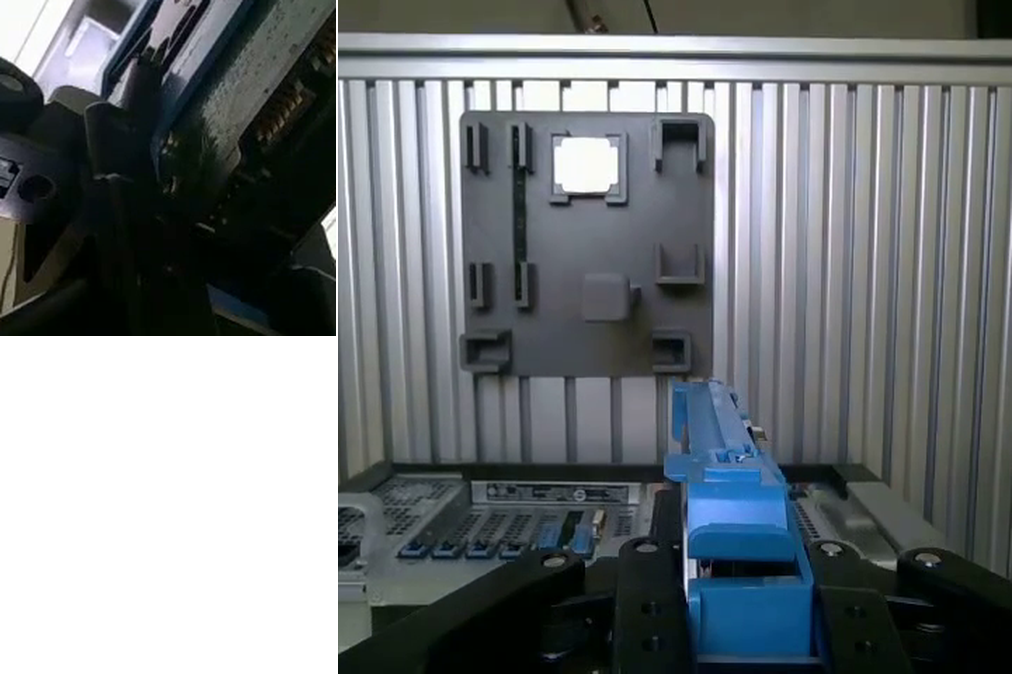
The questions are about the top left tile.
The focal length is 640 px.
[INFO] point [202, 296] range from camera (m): 0.087
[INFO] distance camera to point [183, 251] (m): 0.093
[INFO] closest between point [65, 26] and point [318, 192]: point [318, 192]
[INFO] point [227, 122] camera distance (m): 0.111
